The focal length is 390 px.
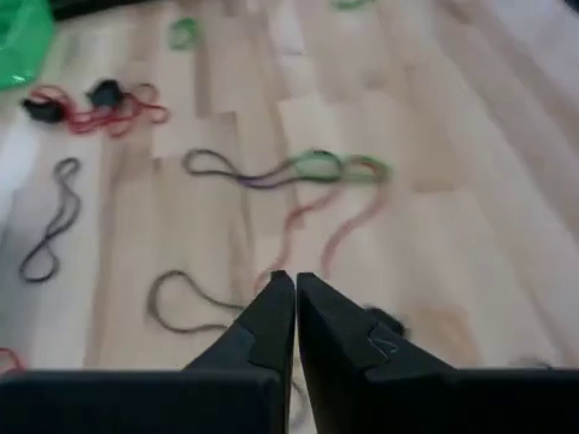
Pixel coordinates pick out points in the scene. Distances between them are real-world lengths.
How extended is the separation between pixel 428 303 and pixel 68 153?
14.44 inches

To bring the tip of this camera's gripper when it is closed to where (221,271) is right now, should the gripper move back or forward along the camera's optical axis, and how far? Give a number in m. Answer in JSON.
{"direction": "forward", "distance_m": 0.186}

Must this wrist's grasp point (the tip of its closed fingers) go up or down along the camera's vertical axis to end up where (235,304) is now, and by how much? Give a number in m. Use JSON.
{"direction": "down", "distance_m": 0.043}

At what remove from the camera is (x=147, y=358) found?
0.864 ft

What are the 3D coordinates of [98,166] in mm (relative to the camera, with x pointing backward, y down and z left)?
(-373, -50, 190)

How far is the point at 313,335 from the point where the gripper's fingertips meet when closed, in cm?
2.8

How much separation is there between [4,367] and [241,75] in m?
0.347

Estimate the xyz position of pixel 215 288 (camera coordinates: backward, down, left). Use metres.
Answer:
(-0.288, 0.054, 0.056)

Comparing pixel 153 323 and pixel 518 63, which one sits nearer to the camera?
pixel 153 323

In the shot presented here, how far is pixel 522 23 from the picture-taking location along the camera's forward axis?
1.386 feet

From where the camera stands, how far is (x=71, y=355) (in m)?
0.269

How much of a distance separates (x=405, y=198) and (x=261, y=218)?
0.116 m

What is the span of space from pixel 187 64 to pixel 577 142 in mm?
389

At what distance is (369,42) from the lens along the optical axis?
43.4 centimetres

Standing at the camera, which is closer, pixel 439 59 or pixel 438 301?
pixel 438 301

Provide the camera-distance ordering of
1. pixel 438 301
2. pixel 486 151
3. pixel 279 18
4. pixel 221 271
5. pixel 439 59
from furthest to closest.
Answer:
pixel 279 18, pixel 439 59, pixel 486 151, pixel 221 271, pixel 438 301

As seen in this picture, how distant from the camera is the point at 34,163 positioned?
0.387 m

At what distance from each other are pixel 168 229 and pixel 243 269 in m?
0.078

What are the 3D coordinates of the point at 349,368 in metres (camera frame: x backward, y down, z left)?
(-0.062, 0.024, -0.009)

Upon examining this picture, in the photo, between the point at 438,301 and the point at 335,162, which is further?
the point at 335,162

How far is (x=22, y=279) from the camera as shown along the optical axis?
310 mm

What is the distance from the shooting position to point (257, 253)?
0.989 feet

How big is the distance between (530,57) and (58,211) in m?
0.471

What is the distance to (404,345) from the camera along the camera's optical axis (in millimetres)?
67

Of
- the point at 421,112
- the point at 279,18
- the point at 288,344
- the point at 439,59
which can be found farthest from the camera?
the point at 279,18

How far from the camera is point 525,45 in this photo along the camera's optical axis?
0.403 metres

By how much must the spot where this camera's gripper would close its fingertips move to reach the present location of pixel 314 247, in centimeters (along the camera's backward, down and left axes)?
(-19.0, 0.3, -1.7)
